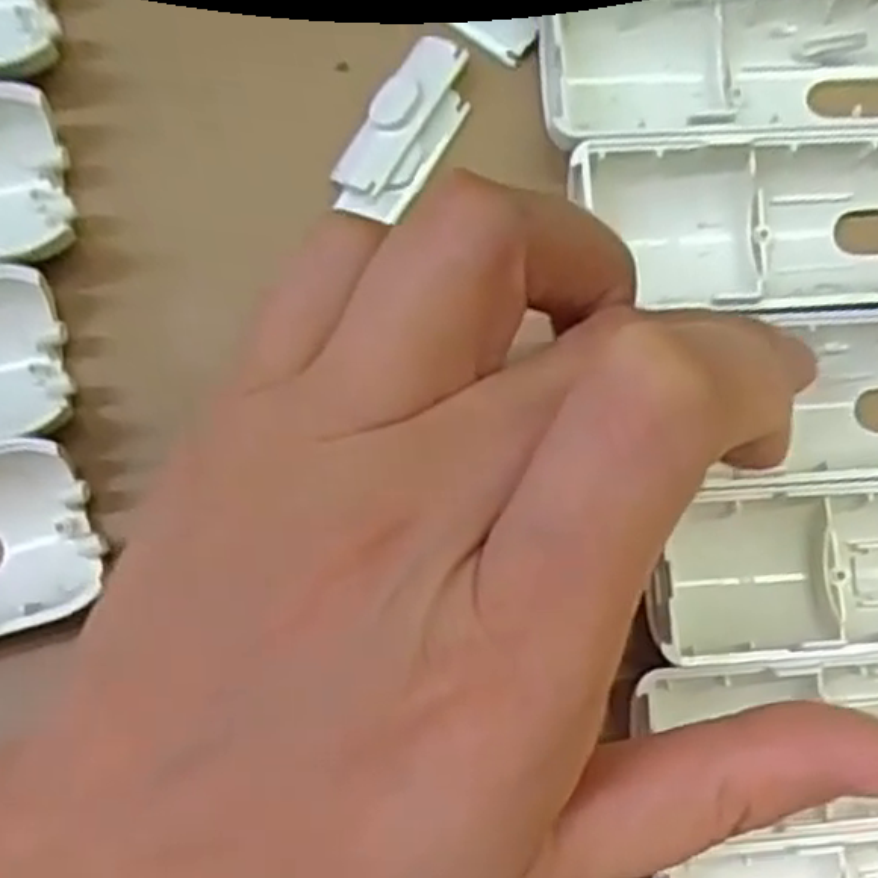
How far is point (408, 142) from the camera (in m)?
0.205
